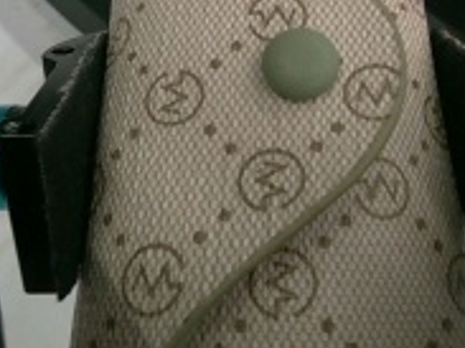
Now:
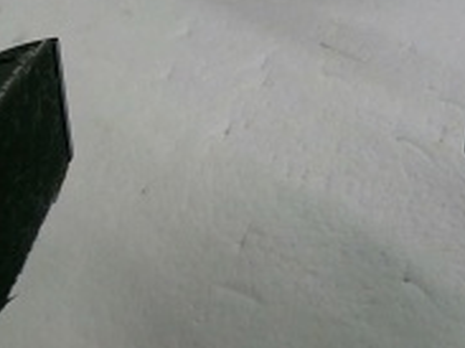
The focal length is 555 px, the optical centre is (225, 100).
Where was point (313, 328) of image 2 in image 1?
out of view
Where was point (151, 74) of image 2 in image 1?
out of view
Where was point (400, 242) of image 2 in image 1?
out of view
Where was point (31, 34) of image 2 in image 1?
hidden
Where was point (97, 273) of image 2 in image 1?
out of view
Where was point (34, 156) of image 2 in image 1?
on the gripper
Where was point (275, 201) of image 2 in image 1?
out of view
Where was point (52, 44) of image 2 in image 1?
on the gripper
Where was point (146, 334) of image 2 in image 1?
out of view
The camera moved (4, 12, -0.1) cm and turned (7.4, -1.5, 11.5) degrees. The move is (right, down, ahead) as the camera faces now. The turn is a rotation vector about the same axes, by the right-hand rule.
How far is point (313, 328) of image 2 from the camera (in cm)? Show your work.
Same point in image 1: out of view, so can't triangulate
Depth by eye ≈ 11.7 cm
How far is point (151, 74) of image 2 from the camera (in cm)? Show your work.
Same point in image 1: out of view, so can't triangulate
Depth by eye ≈ 16.7 cm
